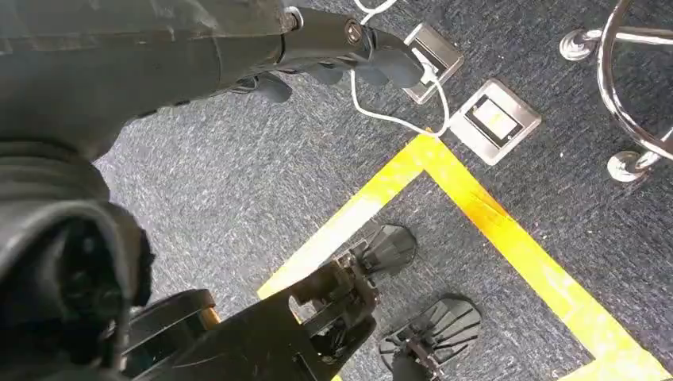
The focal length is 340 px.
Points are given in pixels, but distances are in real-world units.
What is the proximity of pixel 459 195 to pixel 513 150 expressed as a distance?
0.135 metres

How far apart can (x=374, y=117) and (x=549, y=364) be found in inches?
24.74

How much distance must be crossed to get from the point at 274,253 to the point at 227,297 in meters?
0.234

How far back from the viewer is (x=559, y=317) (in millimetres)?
663

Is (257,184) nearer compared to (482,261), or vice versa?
(482,261)

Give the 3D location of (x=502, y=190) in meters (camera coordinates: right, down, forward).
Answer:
(0.317, -0.010, 0.680)

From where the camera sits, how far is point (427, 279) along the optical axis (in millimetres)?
760

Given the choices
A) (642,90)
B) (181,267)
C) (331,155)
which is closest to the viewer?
(642,90)

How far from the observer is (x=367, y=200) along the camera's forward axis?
2.613 ft

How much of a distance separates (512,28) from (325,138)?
1.462ft

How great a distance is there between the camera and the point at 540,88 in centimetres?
63.7

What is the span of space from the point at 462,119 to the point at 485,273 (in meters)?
0.322

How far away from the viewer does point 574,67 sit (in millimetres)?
613

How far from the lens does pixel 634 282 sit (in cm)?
60.9

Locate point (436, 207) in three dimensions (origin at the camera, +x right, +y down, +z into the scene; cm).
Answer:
(19.8, 2.5, 73.5)

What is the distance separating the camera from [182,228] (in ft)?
3.489

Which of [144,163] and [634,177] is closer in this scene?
[634,177]

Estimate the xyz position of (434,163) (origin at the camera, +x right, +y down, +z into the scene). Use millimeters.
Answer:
(192, -70, 728)

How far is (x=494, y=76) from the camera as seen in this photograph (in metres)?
0.665

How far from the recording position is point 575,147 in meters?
0.624

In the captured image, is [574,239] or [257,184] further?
[257,184]

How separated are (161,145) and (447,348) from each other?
990 millimetres

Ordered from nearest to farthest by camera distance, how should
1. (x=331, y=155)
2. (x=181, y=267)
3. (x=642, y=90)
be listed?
(x=642, y=90), (x=331, y=155), (x=181, y=267)
